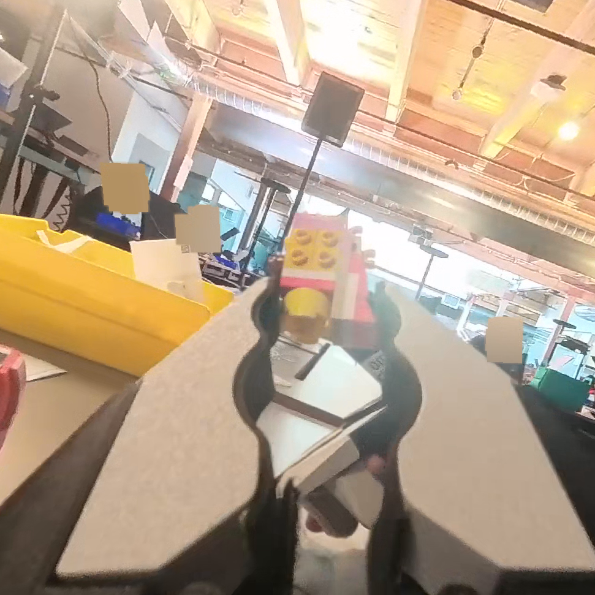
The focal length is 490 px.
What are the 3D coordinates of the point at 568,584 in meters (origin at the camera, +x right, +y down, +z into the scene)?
(0.034, 0.037, 0.057)

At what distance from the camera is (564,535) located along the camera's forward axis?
0.062 meters

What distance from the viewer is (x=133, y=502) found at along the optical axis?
0.071 metres

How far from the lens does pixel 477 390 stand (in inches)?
3.52

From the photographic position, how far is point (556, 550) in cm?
6.0

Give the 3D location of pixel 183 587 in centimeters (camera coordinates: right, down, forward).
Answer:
(-1.4, 3.8, 6.2)

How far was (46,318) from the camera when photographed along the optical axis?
53.5 centimetres

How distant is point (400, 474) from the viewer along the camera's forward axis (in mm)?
73

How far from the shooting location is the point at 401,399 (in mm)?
104

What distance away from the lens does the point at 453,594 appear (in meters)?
0.056

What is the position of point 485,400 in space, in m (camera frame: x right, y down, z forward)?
(0.035, 0.020, 0.087)

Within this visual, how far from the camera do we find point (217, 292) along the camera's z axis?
73.0 centimetres
